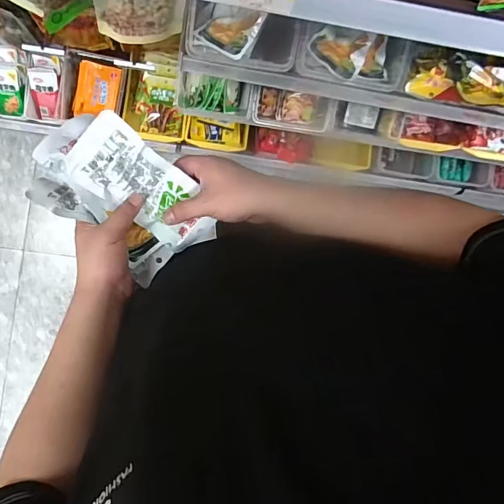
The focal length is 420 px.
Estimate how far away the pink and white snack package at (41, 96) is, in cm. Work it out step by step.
Opposite edges: (41, 68), (50, 120)
True size ≈ 14.3 cm
Size in the image = √((50 - 41)² + (120 - 68)²) = 53 px
Distance = focal length × true size / size in the image = 420 × 14.3 / 53 = 113.3 cm
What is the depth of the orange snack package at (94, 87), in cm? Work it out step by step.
Opposite edges: (93, 61), (93, 115)
True size ≈ 14.5 cm
Size in the image = 115 - 61 = 54 px
Distance = focal length × true size / size in the image = 420 × 14.5 / 54 = 112.8 cm
